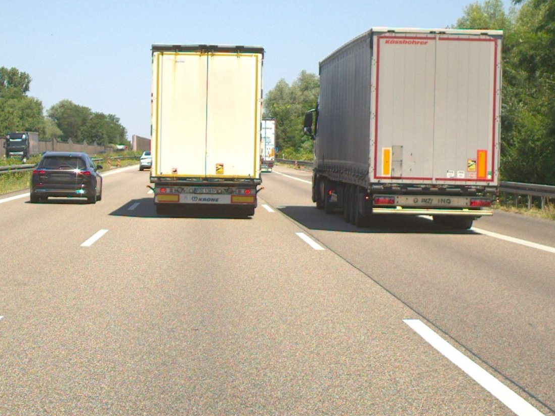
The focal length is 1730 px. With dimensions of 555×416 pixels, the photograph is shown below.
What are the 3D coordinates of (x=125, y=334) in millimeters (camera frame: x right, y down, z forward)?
(-1252, 1041, 14306)

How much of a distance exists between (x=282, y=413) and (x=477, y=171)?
22867mm

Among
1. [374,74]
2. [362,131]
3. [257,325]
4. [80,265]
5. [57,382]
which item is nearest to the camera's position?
[57,382]

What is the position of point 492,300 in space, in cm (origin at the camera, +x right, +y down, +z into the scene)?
(224, 96, 1824)

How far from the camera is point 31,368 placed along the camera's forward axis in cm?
1210

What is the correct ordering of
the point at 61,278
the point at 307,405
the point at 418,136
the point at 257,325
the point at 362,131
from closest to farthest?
the point at 307,405 → the point at 257,325 → the point at 61,278 → the point at 418,136 → the point at 362,131

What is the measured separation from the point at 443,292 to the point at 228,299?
269cm

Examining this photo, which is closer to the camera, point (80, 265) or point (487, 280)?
point (487, 280)

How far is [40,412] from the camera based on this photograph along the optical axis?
1004 centimetres

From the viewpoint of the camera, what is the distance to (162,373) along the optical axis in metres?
11.9

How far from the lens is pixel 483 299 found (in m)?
18.1

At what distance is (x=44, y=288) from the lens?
741 inches

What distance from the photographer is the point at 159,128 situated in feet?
127

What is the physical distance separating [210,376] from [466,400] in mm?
1835

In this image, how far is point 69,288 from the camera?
62.2 ft

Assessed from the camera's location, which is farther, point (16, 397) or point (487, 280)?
point (487, 280)

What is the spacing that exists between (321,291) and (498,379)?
23.9 ft

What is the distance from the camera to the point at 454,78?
32.7 meters

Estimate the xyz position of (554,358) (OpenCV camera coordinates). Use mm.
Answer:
(2065, 1116, 13020)

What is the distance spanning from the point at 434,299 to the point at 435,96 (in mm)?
14961

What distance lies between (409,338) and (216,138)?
80.9ft

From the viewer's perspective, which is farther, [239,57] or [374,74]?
[239,57]

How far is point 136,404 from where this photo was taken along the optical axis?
1051 centimetres
